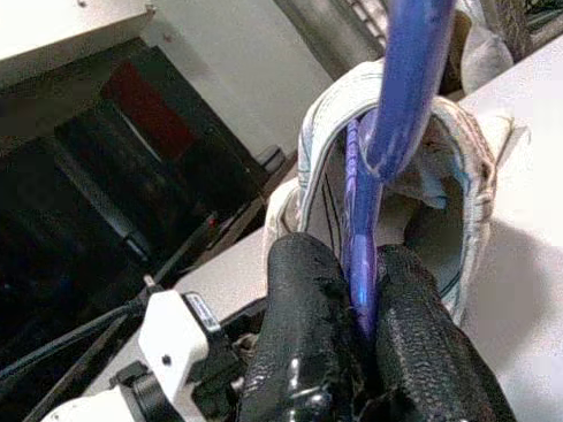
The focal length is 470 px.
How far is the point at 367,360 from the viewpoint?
6.7 centimetres

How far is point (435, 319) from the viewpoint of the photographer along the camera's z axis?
0.215 feet

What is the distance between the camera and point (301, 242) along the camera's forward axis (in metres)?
0.083

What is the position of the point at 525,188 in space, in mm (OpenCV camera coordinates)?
(183, -17, 338)

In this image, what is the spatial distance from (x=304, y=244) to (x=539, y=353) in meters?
0.193

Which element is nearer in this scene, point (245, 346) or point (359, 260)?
point (359, 260)

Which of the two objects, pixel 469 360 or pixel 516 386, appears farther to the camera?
pixel 516 386

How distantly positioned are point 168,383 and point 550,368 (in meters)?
0.188

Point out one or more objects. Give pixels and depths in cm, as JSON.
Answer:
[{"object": "purple bar", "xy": [367, 263], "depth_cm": 7.6}]

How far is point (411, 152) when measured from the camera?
0.198 feet

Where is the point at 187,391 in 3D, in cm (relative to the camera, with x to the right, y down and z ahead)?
(-4.8, 9.3, 23.8)

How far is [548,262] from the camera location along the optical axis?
258mm

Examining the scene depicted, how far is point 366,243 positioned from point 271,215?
0.283m

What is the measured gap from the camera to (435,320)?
0.215 ft

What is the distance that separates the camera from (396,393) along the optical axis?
58 millimetres

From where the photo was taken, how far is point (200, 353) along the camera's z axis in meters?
0.227

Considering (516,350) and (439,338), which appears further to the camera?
(516,350)

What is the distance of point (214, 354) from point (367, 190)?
0.185 meters
